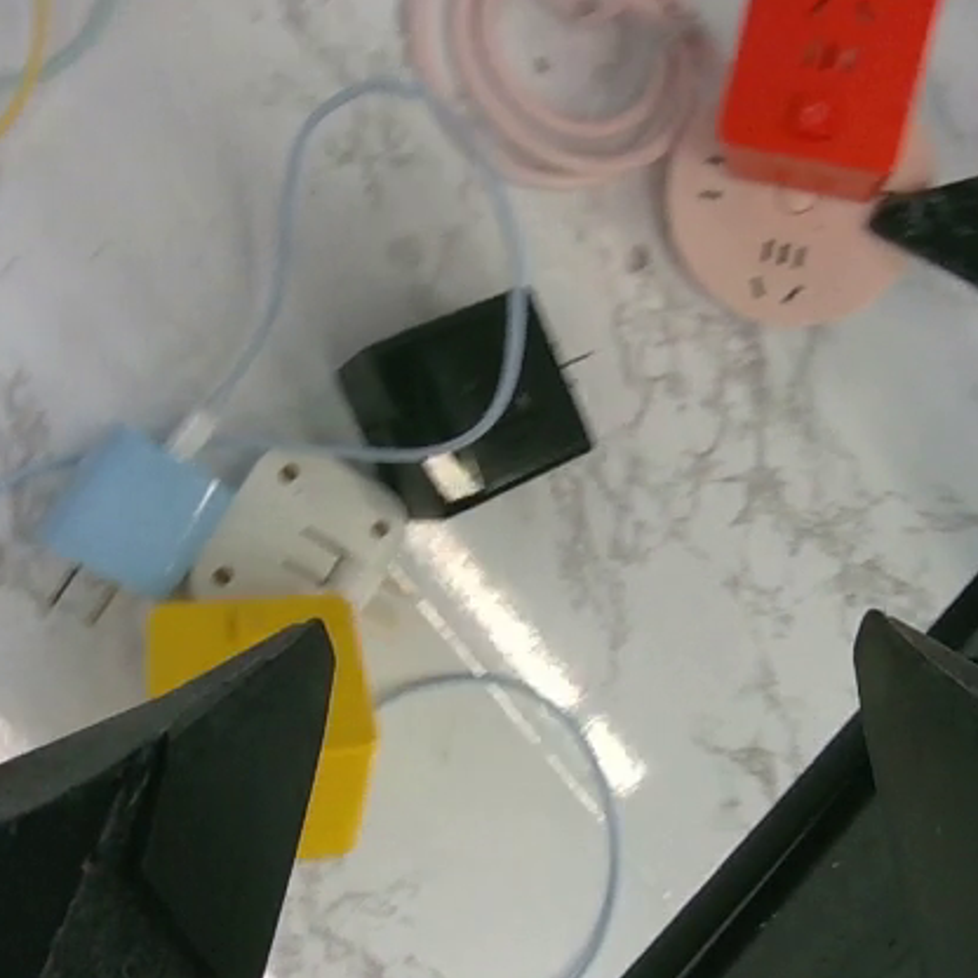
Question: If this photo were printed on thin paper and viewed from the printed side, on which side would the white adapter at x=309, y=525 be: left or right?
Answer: left

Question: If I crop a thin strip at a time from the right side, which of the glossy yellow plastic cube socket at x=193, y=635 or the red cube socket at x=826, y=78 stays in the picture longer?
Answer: the glossy yellow plastic cube socket

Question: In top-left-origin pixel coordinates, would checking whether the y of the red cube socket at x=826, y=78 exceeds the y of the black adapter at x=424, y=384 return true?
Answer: no

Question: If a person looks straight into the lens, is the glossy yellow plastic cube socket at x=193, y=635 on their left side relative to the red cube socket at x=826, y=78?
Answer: no

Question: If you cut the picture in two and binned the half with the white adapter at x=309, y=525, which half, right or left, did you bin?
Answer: left

